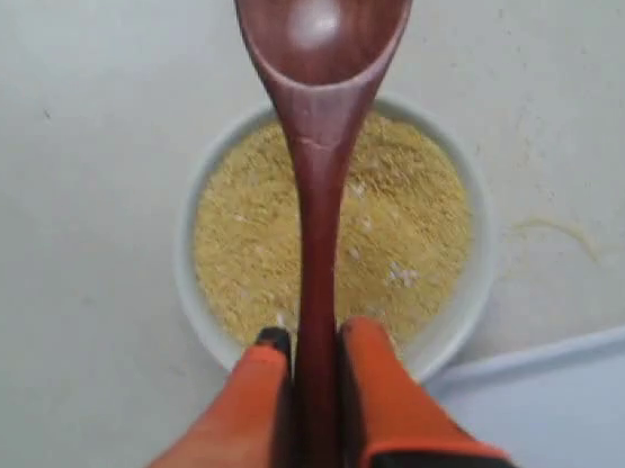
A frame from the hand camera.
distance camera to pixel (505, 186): 282 millimeters
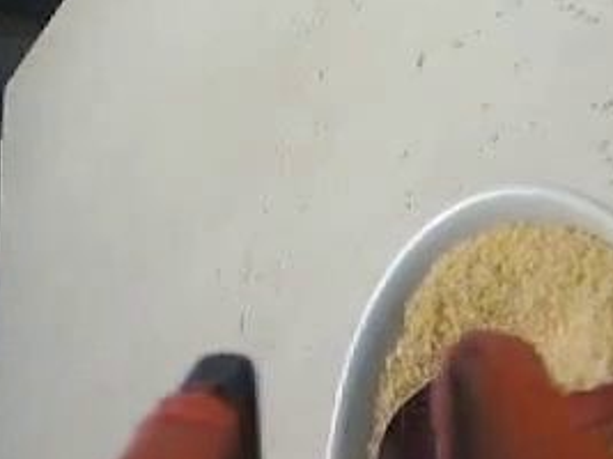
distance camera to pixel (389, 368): 270 millimeters
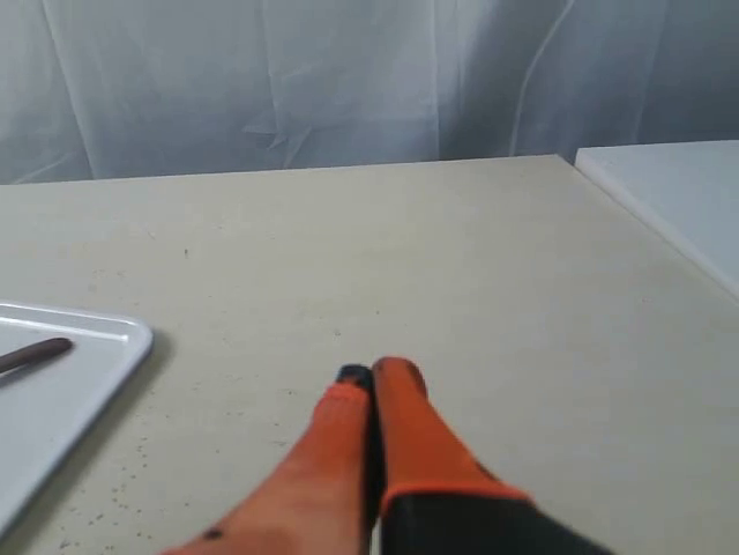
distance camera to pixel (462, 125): 804 millimeters
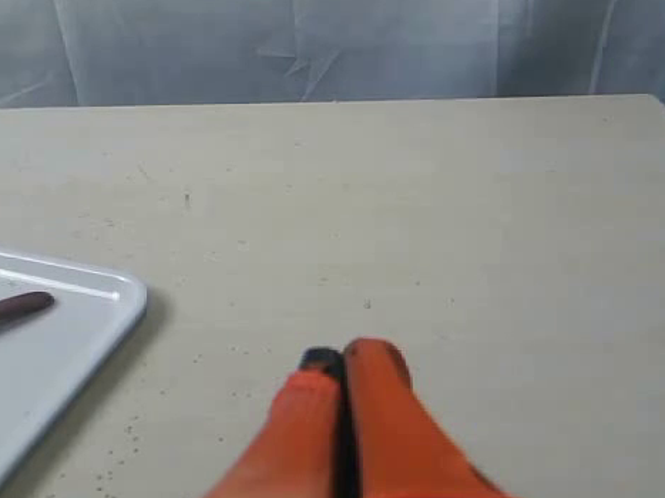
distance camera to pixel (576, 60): 785 millimeters
